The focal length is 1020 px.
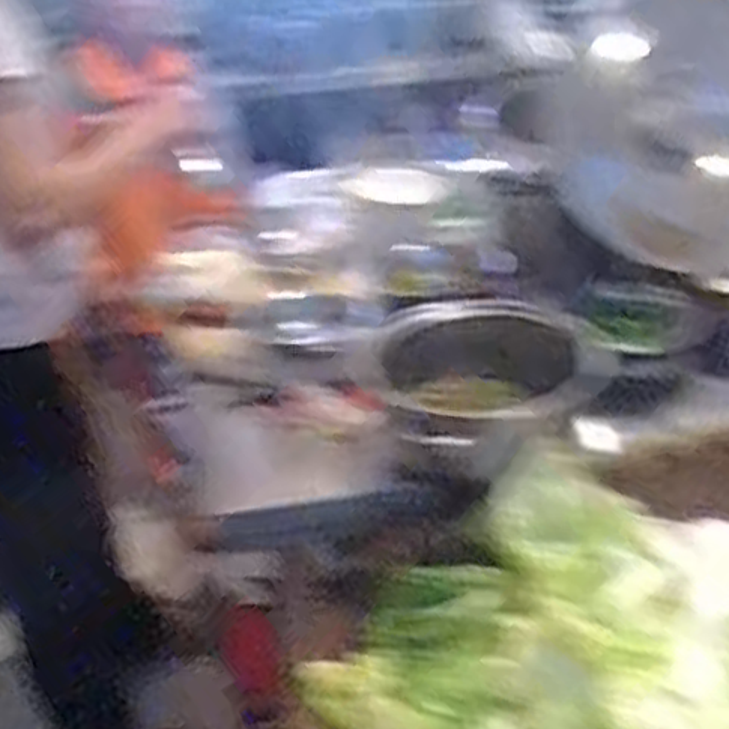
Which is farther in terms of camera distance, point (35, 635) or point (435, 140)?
point (435, 140)

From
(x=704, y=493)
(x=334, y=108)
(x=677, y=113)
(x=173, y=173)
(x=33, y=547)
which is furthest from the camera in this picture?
(x=334, y=108)

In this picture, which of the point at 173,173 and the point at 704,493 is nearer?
the point at 704,493

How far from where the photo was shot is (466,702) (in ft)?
2.810

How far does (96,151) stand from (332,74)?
108.1 cm

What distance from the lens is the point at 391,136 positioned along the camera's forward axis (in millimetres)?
2233

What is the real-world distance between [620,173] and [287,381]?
456mm

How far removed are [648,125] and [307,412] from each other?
503mm

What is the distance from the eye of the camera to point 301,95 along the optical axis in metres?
2.160

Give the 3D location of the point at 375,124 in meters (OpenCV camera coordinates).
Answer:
(0.022, -0.522, 2.228)

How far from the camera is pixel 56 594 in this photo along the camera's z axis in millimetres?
1570

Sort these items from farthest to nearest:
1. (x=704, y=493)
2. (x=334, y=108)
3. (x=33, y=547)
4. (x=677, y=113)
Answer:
(x=334, y=108), (x=33, y=547), (x=677, y=113), (x=704, y=493)

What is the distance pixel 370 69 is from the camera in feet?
7.265

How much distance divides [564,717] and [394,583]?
201 millimetres

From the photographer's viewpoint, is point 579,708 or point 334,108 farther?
point 334,108

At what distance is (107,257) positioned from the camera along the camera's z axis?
1.295m

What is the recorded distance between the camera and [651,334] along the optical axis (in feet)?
3.504

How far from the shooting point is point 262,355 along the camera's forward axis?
1194mm

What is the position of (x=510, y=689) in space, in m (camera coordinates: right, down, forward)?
(0.121, 0.269, 0.842)

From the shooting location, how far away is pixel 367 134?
7.276 ft

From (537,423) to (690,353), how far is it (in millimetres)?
248

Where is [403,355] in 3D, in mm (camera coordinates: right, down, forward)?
(42, -10, 1107)

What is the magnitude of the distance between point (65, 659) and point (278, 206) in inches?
30.99
